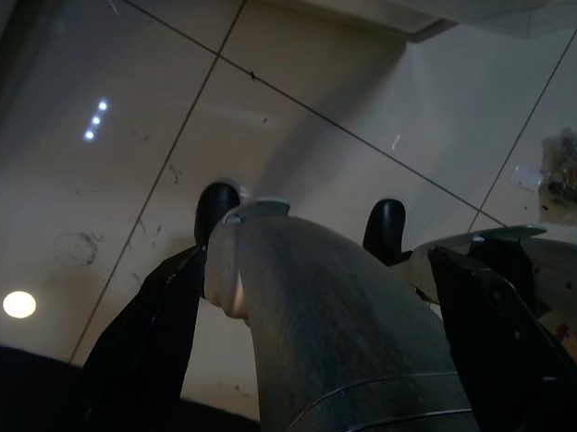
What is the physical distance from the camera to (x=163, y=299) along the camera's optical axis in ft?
0.27

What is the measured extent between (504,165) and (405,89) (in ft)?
0.80

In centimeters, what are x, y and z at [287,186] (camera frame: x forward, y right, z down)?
(60.6, -0.2, -4.9)

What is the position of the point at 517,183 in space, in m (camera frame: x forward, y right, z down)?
(0.691, 0.432, -0.062)

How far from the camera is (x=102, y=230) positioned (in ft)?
1.86

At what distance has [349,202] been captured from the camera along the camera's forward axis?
2.067ft

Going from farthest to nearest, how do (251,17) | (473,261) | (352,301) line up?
1. (251,17)
2. (352,301)
3. (473,261)

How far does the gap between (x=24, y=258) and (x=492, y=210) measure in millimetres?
793

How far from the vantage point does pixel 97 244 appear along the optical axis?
569mm

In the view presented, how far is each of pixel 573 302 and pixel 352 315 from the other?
0.24 metres

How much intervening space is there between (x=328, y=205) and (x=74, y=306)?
17.00 inches

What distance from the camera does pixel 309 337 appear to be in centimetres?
12.4

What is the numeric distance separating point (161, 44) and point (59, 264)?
14.29 inches

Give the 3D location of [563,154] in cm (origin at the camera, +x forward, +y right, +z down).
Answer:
(69.7, 52.5, -11.7)

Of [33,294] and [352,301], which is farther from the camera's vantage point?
[33,294]

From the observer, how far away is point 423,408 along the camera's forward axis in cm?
9.2

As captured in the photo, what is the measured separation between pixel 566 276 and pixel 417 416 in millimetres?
263

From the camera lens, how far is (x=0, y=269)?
21.38 inches

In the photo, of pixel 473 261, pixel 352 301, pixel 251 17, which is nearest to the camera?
pixel 473 261

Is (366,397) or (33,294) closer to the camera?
(366,397)

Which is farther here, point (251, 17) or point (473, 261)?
point (251, 17)

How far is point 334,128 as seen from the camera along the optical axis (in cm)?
60.6

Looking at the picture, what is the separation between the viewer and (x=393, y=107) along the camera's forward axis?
61.6 cm
